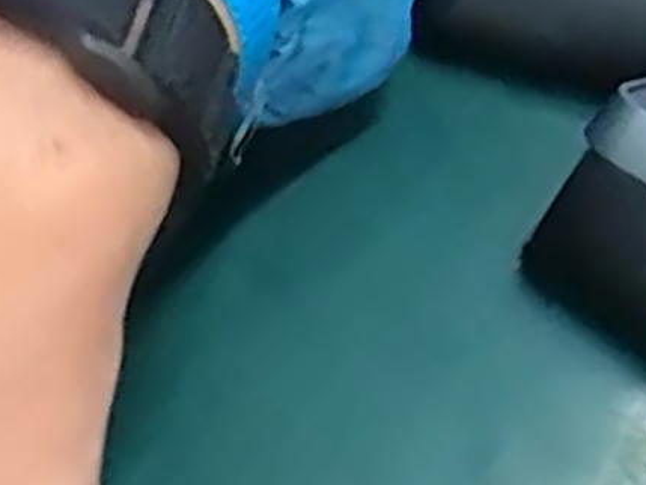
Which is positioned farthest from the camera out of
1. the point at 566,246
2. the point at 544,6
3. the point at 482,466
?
the point at 544,6

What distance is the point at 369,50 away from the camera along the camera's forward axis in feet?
0.729

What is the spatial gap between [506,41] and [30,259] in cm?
16.1

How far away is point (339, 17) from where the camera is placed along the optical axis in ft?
0.683

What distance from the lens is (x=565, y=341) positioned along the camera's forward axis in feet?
0.693

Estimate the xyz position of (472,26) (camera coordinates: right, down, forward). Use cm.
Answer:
(3.4, -4.9, 26.1)

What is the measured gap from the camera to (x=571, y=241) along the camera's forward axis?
8.39 inches

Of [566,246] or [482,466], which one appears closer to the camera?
[482,466]

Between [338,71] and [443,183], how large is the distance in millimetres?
33

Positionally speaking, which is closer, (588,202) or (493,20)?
(588,202)

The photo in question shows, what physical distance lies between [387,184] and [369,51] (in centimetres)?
2.7

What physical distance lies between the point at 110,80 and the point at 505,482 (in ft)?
0.316

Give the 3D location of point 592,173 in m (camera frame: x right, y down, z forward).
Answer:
(0.049, -0.013, 0.208)

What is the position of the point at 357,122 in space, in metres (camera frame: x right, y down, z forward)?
(0.007, -0.025, 0.240)

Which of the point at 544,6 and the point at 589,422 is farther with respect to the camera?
the point at 544,6

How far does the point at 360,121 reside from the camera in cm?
24.0

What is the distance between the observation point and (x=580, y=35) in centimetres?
25.3

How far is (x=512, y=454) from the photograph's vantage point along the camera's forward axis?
194 mm

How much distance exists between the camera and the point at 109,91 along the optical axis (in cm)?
14.0

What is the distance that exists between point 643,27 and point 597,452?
100 millimetres

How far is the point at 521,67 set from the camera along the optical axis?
257 millimetres

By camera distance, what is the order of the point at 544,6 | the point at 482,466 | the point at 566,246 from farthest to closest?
the point at 544,6
the point at 566,246
the point at 482,466
